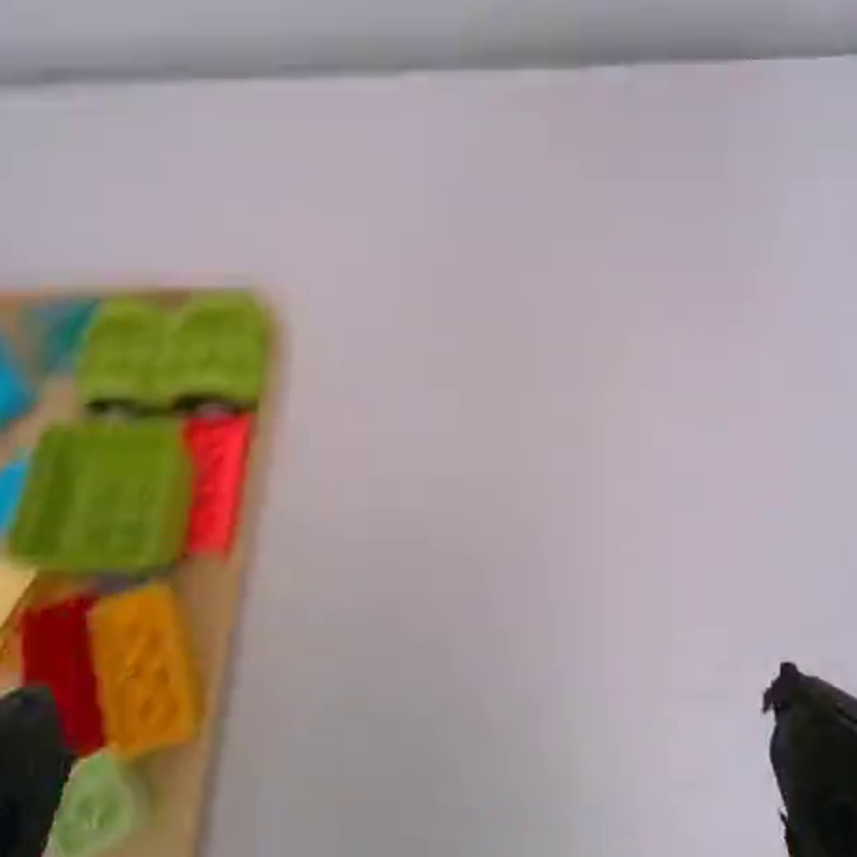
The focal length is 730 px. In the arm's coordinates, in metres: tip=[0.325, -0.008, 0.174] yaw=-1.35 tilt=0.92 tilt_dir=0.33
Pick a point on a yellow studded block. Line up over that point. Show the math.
Yellow studded block: at (135, 626)
Spot straight below the gripper: (496, 777)
Error right in the picture ≈ -0.146 m
Error up in the picture ≈ 0.059 m
Picture right, in the arm's axes = (cos(yaw), sin(yaw)) = (cos(-1.35), sin(-1.35)) = (0.219, -0.976)
Picture up, in the arm's axes = (-sin(yaw), cos(yaw)) = (0.976, 0.219)
Move = error right × picture right + error up × picture up = -0.146 × (0.219, -0.976) + 0.059 × (0.976, 0.219) = (0.026, 0.155) m
New position = tip + move = (0.325, -0.008) + (0.026, 0.155) = (0.351, 0.147) m
Distance to move = √(0.026² + 0.155²) = 0.157 m
Lined up already (within 0.02 m)? 0.157 ≥ 0.02, so no
